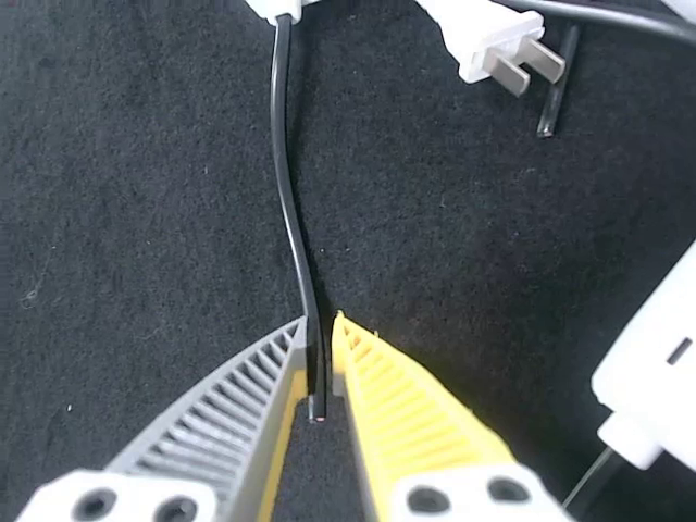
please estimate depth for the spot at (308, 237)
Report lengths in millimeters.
The image puts the spot at (308, 237) at a depth of 127 mm.
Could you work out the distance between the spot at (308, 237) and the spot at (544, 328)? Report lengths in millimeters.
The direct distance between the spot at (308, 237) and the spot at (544, 328) works out to 60 mm.
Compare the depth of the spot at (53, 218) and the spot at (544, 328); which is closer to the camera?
Comparing how far the spot at (53, 218) and the spot at (544, 328) are from the camera, the nearer is the spot at (544, 328).
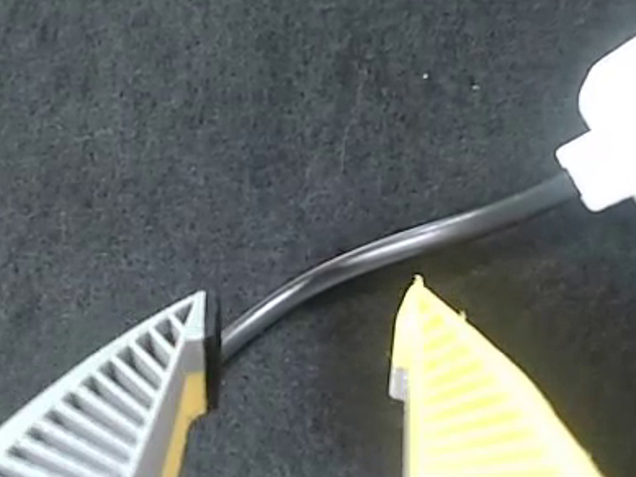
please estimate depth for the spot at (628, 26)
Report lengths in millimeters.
The image puts the spot at (628, 26) at a depth of 105 mm.
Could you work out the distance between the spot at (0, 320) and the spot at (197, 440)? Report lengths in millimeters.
The direct distance between the spot at (0, 320) and the spot at (197, 440) works out to 42 mm.
